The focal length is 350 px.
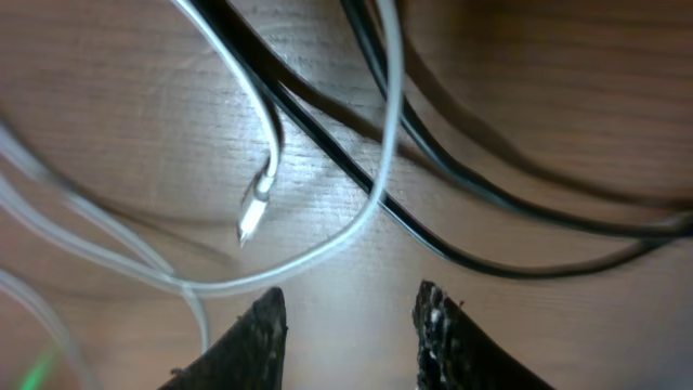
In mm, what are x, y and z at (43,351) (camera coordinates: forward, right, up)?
(220, -189, -100)

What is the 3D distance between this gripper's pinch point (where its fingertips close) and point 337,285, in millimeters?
65

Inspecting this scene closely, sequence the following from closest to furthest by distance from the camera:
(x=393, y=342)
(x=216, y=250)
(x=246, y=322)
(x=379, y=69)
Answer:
(x=246, y=322), (x=379, y=69), (x=216, y=250), (x=393, y=342)

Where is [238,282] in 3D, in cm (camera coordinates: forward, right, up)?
(16.1, -4.8, -4.1)

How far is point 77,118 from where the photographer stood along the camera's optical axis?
0.108 m

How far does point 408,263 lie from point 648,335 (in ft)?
0.447

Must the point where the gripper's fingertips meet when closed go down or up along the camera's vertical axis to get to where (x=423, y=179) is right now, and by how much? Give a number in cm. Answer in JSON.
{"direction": "up", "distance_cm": 4.0}

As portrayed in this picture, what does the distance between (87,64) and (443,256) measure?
0.135 meters

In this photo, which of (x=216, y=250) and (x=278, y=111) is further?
(x=216, y=250)

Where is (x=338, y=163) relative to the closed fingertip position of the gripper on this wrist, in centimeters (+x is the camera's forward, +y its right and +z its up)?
(1.9, -0.1, 4.5)

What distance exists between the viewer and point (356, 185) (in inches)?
4.73

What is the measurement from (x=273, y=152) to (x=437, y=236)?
0.229ft

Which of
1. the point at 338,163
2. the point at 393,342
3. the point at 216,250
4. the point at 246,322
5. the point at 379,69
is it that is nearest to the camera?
the point at 246,322

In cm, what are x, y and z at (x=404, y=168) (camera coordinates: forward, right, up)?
(11.5, 2.0, 0.8)

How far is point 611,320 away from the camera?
168 millimetres

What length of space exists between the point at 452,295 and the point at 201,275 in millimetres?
114

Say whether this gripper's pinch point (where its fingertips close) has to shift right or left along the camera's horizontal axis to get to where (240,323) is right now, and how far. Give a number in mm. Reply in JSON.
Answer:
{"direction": "left", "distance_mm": 21}

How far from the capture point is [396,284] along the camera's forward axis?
0.156 m

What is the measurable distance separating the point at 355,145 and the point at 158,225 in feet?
0.283

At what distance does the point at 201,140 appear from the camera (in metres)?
0.111

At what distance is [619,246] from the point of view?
0.134 metres

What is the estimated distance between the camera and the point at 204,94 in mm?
101

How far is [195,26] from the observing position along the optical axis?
0.089 m

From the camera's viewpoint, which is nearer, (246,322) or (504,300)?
(246,322)

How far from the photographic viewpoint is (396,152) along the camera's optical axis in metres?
0.111

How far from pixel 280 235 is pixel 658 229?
0.460 ft
